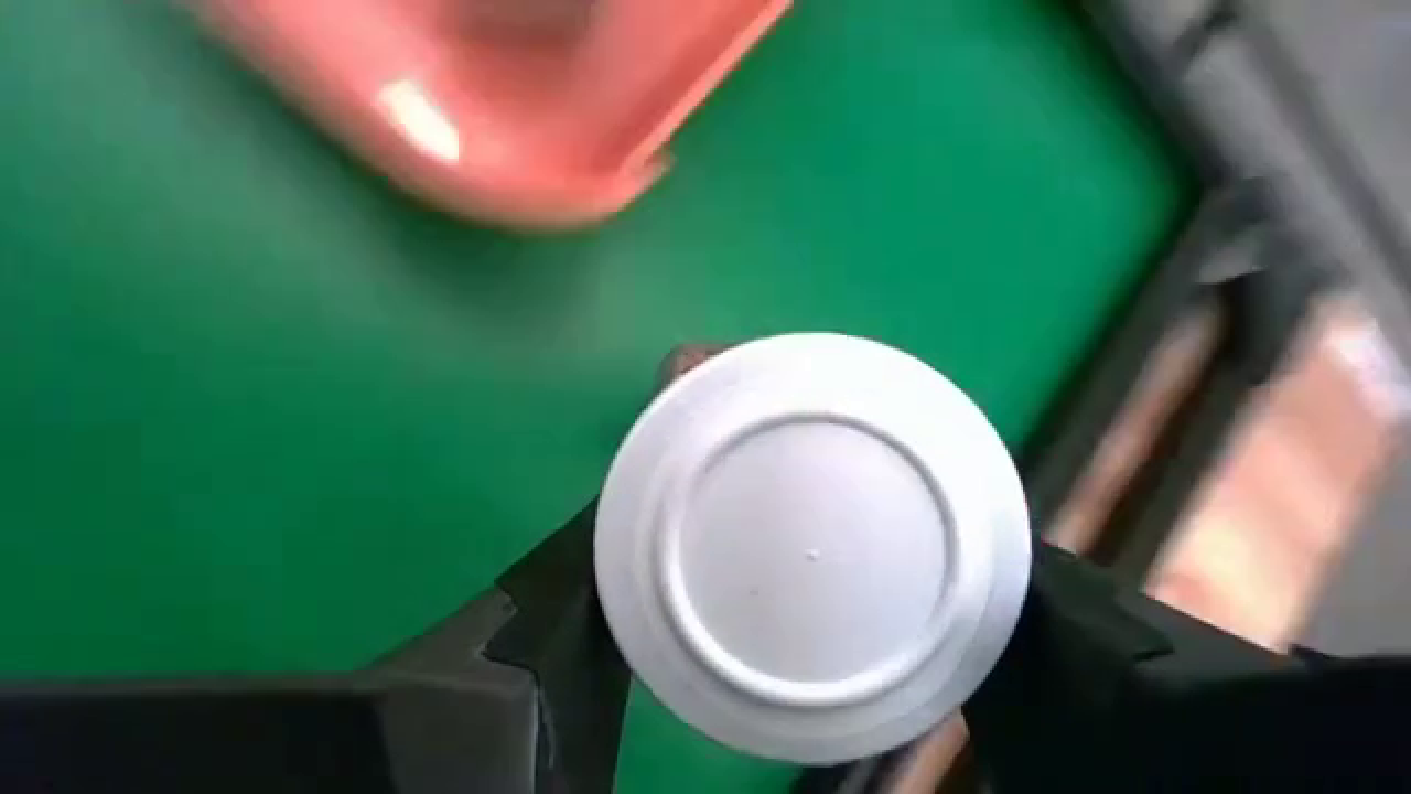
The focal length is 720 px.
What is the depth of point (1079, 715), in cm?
6.7
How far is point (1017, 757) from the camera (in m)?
0.079
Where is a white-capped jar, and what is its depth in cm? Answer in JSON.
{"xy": [812, 541], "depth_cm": 7.3}
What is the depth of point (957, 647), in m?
0.073
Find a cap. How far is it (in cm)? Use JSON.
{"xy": [662, 417], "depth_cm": 7.7}
